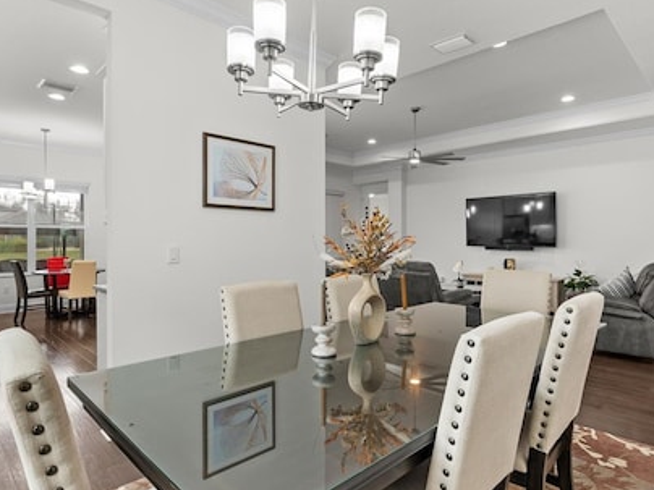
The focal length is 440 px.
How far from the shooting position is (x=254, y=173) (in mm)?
3066

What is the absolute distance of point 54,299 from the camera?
20.9 feet

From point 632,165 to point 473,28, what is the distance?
4.49m

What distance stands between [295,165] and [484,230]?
499 cm

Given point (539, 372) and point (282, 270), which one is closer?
point (539, 372)

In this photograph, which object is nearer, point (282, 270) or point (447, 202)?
point (282, 270)

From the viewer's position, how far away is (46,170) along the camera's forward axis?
725 centimetres

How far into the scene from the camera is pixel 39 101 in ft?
16.0

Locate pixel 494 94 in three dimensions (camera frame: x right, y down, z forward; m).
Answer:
(1.94, -1.74, 5.04)

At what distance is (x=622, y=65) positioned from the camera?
4176 mm

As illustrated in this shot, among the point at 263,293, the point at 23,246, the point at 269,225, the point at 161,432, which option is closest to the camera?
the point at 161,432

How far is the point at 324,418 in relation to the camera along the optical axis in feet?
3.74

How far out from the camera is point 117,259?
2.41 meters

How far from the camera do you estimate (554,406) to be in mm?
1428

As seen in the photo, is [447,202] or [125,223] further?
[447,202]

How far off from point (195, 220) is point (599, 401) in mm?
3090

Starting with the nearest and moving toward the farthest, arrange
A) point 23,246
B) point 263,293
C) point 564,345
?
point 564,345, point 263,293, point 23,246

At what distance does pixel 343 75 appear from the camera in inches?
82.1

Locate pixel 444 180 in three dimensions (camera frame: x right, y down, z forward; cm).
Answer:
(217, -120, 806)

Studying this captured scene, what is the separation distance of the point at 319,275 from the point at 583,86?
3.72 meters

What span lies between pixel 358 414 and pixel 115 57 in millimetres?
2315

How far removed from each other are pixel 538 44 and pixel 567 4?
114 centimetres

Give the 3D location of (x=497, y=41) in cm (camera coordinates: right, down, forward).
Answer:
(122, -146, 311)
